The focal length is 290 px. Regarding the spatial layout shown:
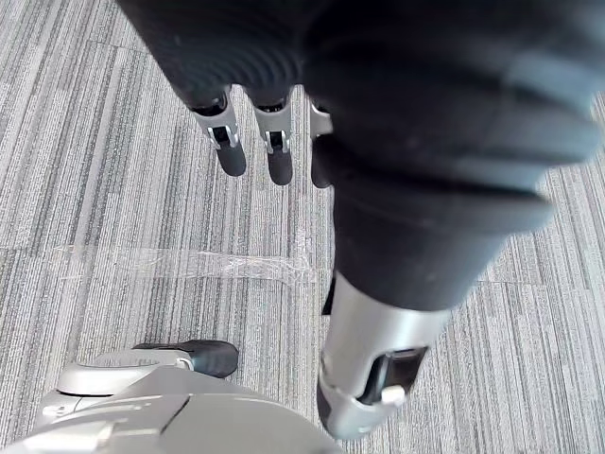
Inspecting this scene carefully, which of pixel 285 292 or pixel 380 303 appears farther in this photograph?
pixel 285 292

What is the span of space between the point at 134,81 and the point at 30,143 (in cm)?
23.4

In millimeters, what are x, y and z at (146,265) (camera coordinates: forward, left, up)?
(546, 312, -59)

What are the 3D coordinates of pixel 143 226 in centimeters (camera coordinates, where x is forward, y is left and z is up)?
(56.1, 32.8, 1.5)

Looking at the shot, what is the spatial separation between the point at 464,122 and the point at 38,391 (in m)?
0.690

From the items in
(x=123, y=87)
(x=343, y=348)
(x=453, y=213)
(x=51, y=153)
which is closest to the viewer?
(x=453, y=213)

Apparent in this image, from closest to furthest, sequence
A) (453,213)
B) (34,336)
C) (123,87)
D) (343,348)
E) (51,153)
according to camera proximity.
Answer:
(453,213), (343,348), (34,336), (51,153), (123,87)

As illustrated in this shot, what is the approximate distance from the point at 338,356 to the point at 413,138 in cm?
6.1

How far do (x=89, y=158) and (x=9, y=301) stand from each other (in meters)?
0.285

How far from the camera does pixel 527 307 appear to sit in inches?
32.16

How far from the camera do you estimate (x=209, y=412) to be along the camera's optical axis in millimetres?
164

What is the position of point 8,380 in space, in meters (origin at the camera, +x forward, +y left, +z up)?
(0.456, 0.492, -0.237)

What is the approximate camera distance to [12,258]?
0.497 metres

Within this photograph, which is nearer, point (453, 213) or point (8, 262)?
point (453, 213)

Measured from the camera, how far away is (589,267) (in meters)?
0.983

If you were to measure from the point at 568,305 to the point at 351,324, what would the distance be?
114.5cm

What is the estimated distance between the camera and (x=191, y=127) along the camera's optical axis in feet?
2.091

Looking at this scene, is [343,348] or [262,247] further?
[262,247]

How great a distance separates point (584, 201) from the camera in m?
1.084

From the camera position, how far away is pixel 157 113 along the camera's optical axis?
0.624 m

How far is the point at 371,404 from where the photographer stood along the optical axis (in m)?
0.086

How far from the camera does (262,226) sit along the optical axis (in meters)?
0.626
